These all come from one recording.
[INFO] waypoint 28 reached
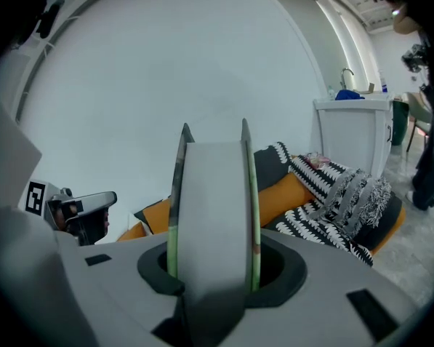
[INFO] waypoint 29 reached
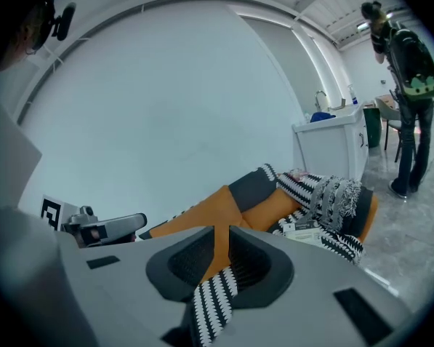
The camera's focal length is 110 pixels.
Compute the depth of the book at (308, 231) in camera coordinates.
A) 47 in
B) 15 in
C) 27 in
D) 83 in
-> B)
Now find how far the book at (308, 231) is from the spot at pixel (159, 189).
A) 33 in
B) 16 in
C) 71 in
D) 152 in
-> A)
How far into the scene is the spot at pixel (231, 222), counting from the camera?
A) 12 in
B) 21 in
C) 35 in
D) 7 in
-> B)
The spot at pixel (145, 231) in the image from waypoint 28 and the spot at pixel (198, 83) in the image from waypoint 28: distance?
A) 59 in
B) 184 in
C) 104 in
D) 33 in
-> D)
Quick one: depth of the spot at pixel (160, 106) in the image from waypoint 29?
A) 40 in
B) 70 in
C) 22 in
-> C)
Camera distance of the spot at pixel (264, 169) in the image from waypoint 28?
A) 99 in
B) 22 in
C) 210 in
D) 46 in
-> B)
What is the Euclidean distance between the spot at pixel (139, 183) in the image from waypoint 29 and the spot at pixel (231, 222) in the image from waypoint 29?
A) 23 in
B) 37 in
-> A)
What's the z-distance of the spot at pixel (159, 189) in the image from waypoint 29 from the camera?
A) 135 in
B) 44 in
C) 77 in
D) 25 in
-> D)
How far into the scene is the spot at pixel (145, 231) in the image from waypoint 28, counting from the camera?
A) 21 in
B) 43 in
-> A)
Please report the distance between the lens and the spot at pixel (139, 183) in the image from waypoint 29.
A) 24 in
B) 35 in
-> A)
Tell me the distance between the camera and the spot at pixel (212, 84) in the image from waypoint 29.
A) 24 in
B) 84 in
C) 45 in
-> A)
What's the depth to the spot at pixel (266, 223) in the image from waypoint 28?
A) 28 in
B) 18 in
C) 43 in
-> B)
